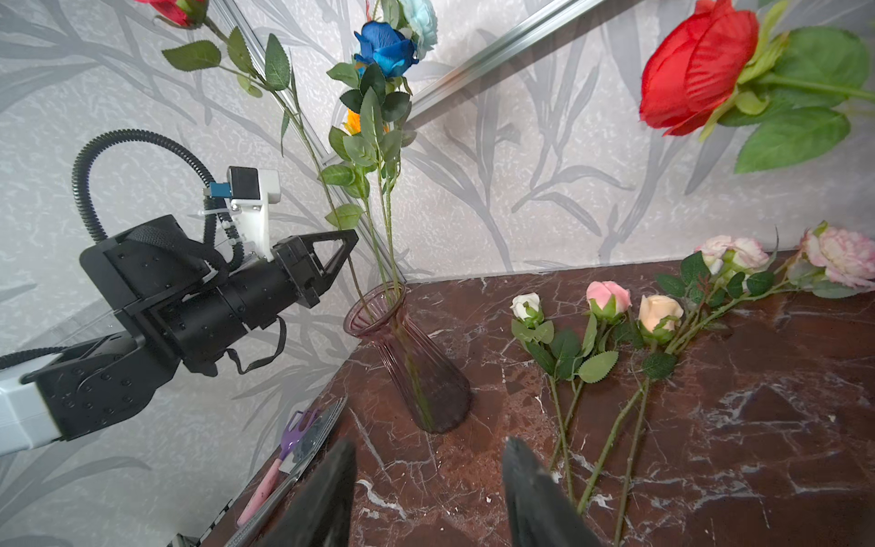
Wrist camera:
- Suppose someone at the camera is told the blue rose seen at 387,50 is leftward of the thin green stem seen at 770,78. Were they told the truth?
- yes
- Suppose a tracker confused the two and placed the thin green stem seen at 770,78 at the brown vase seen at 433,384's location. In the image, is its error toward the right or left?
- left
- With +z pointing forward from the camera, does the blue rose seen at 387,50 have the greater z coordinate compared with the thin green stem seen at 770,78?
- yes
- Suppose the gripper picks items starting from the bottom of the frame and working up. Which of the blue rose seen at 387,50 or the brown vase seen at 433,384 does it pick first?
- the brown vase
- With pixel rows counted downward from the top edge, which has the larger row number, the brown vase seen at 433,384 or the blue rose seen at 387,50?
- the brown vase
